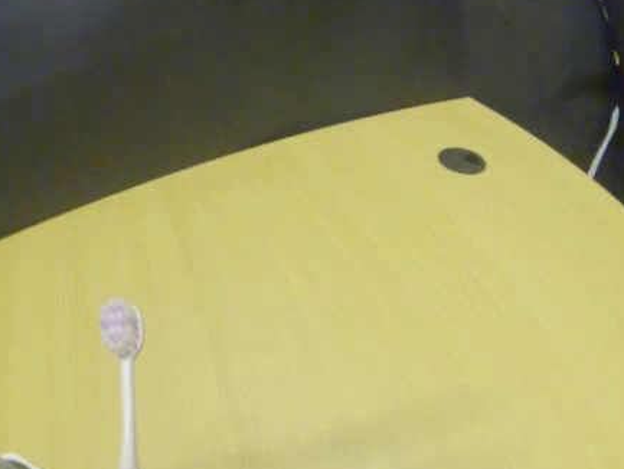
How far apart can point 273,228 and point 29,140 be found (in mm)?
296

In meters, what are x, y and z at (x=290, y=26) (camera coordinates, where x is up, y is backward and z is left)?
(0.262, -0.492, -0.003)

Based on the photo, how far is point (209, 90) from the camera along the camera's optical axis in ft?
1.679

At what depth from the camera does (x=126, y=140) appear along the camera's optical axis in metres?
0.516

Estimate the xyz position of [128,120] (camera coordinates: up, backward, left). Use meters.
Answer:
(0.153, -0.500, 0.189)

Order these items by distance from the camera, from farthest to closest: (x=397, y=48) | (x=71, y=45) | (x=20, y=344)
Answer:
1. (x=397, y=48)
2. (x=71, y=45)
3. (x=20, y=344)

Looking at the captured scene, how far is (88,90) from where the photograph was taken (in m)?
0.458

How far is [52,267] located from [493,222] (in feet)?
1.469

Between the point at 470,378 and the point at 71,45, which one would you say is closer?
the point at 470,378

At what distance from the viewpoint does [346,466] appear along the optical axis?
264 mm

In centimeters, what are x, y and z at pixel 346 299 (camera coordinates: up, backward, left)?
(-5.5, -37.7, -2.8)

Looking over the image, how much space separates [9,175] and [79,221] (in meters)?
0.112

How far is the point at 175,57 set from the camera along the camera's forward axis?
0.470 meters

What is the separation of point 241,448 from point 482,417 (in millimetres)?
166

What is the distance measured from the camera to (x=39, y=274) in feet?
1.423

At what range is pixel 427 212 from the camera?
1.499 ft

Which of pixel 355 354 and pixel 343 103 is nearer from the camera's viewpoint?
pixel 355 354

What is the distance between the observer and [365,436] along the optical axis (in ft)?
0.921

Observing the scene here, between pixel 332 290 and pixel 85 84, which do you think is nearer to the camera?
pixel 332 290

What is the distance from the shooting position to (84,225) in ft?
1.651

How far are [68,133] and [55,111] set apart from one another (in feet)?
0.114

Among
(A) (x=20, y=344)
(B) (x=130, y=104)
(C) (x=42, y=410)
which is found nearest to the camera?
(C) (x=42, y=410)

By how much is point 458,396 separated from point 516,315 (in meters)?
0.096
